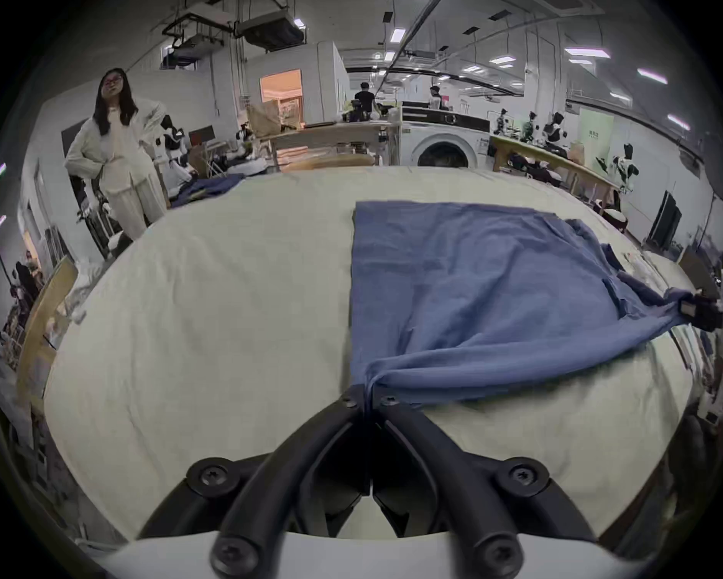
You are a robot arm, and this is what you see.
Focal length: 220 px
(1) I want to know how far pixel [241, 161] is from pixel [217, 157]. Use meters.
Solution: Around 0.488 meters, point to point.
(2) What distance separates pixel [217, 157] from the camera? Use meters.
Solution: Around 2.690 meters.
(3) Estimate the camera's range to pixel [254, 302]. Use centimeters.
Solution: Around 25.9 centimeters.
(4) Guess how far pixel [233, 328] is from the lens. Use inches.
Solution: Around 9.0 inches.
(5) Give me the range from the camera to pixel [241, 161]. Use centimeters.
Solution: Roughly 281.3 centimeters.
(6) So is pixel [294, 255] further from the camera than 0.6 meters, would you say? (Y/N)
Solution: N
